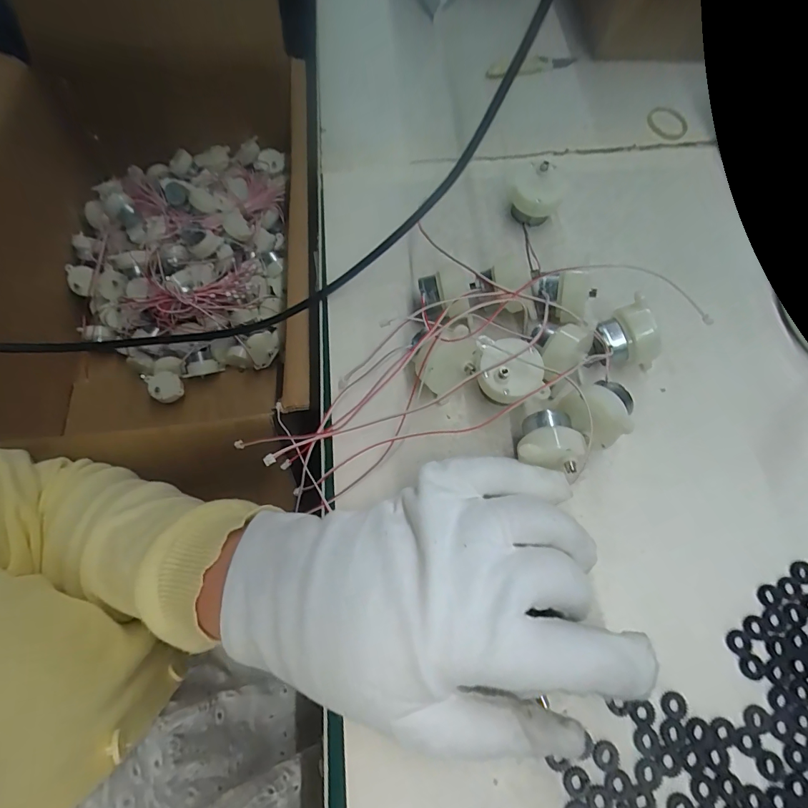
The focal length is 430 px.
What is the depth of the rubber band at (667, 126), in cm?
31.3
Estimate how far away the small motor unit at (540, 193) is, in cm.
26.9
